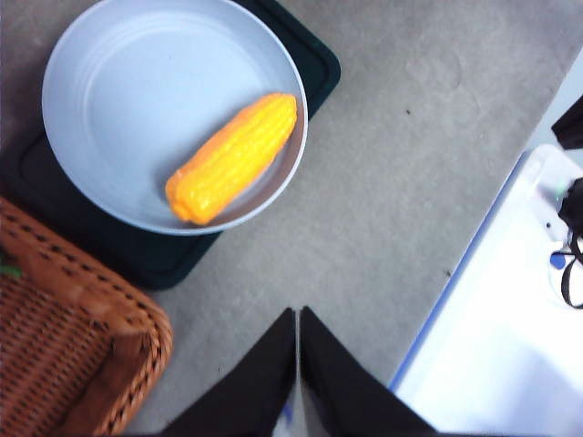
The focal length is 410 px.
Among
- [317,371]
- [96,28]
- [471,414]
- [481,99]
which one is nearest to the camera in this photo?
[317,371]

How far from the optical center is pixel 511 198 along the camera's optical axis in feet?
1.433

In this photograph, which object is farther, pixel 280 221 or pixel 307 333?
pixel 280 221

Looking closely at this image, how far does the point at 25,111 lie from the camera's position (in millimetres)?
329

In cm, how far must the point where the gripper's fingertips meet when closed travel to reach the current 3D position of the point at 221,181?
20.5

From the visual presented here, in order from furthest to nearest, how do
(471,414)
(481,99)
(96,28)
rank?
(481,99), (471,414), (96,28)

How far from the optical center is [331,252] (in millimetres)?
380

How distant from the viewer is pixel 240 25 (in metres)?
0.361

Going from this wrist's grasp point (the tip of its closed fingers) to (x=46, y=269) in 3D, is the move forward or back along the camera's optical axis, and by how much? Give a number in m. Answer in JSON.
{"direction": "forward", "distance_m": 0.157}

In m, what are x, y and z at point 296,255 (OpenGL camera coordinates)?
(-0.002, -0.033, -0.371)

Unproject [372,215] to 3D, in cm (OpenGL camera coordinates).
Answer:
(7.0, 0.4, -39.6)

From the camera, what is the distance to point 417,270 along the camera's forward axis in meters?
0.400

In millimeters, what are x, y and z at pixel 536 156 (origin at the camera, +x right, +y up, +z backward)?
(260, 69, -454)

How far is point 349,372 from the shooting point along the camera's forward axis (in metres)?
0.084

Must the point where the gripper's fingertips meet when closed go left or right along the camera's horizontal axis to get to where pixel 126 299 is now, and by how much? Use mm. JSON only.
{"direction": "left", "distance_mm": 115}

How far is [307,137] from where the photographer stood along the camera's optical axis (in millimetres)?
389

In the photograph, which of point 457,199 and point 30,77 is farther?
point 457,199

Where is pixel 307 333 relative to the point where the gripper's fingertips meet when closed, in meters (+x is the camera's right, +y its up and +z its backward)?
(0.001, 0.001, 0.021)

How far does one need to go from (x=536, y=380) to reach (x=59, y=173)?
1.559ft

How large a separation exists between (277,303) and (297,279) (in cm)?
2.7

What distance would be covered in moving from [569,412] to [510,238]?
0.186 m

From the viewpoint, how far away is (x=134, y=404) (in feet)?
0.877

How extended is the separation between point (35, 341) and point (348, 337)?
24.7cm

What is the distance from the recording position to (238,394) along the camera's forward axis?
0.252 ft

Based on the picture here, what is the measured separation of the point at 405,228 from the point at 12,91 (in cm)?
35.8

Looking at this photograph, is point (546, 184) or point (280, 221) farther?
point (546, 184)

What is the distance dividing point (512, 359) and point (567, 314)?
0.271ft
